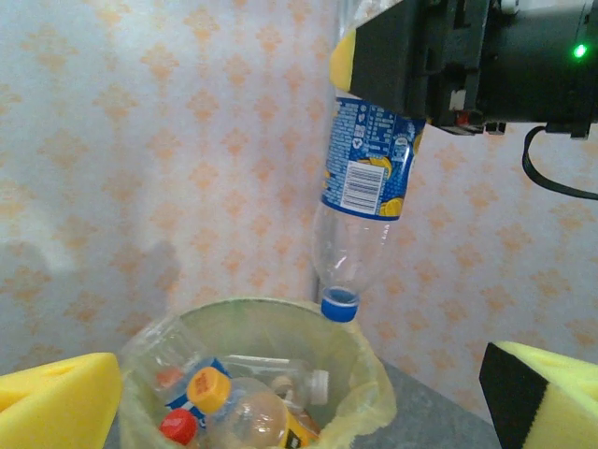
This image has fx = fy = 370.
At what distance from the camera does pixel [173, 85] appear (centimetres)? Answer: roughly 57.4 centimetres
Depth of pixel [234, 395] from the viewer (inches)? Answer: roughly 12.0 inches
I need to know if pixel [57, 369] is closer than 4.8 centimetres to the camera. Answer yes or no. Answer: no
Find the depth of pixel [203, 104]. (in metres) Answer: roughly 0.620 metres
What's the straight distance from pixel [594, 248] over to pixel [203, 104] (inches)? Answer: roughly 26.7 inches
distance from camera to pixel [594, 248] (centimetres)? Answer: roughly 57.9 centimetres
